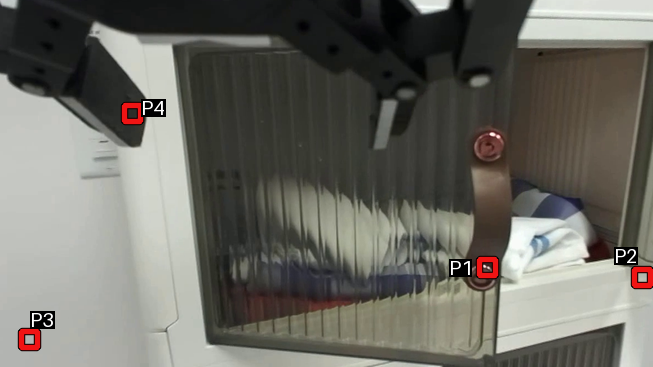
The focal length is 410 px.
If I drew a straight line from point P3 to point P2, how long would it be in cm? Estimated: 73.2 centimetres.
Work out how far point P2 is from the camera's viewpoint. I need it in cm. It's about 37.6 centimetres away.
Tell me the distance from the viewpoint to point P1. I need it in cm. That's 24.3 centimetres.
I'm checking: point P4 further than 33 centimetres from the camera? nope
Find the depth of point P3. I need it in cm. The camera is 55.9 centimetres from point P3.
